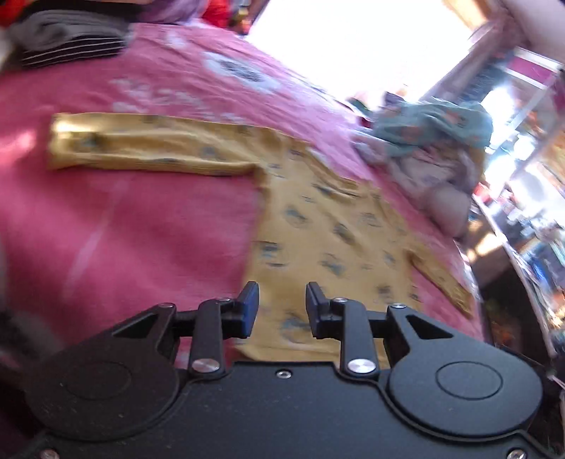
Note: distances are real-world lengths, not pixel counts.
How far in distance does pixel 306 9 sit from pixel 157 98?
11.665ft

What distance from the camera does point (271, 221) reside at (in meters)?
0.27

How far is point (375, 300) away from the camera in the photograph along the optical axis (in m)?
0.29

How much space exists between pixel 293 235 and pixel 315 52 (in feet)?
11.92

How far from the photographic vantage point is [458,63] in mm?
1624

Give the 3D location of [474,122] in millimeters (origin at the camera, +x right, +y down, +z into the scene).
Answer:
(570, -315, 584)

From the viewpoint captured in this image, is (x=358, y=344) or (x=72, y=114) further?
(x=72, y=114)

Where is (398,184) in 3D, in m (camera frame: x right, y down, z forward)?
(0.301, -0.115, 0.637)

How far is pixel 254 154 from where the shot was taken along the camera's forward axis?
338mm

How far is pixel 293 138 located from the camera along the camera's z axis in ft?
1.34

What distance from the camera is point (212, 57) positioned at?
533mm

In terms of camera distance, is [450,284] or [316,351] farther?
[450,284]

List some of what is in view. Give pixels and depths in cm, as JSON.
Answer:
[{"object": "pink blanket", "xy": [141, 230], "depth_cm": 18.1}]

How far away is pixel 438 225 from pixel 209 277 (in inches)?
26.58

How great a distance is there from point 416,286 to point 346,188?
0.20 metres

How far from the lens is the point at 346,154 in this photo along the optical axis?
1.789 ft

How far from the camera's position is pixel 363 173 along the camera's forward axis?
528 millimetres

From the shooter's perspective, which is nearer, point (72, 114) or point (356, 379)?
point (356, 379)
